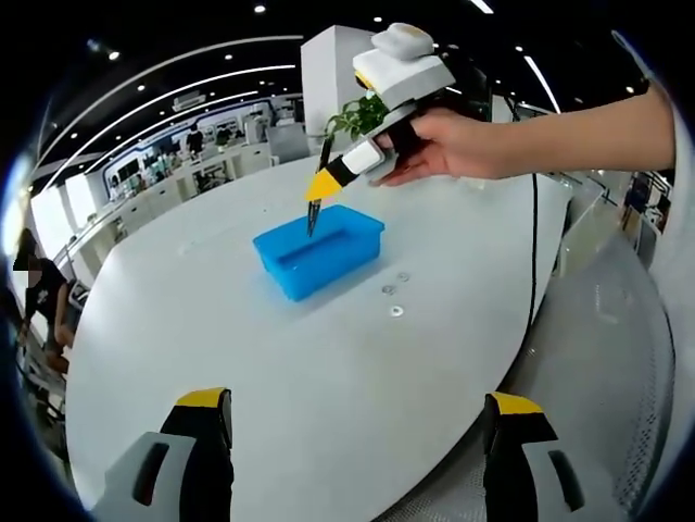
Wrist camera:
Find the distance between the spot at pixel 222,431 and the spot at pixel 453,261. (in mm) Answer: The direct distance between the spot at pixel 222,431 and the spot at pixel 453,261 works out to 358 millimeters.
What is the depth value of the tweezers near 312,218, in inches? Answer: In this image, the depth of the tweezers near 312,218 is roughly 9.6 inches.
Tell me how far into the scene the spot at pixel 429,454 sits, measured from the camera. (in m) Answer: The z-distance from the camera to the spot at pixel 429,454 is 0.149 meters.
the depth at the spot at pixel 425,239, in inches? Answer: The range from the camera to the spot at pixel 425,239 is 15.5 inches.
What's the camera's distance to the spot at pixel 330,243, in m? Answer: The distance from the camera to the spot at pixel 330,243 is 0.391 meters.
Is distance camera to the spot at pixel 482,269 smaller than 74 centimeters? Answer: Yep
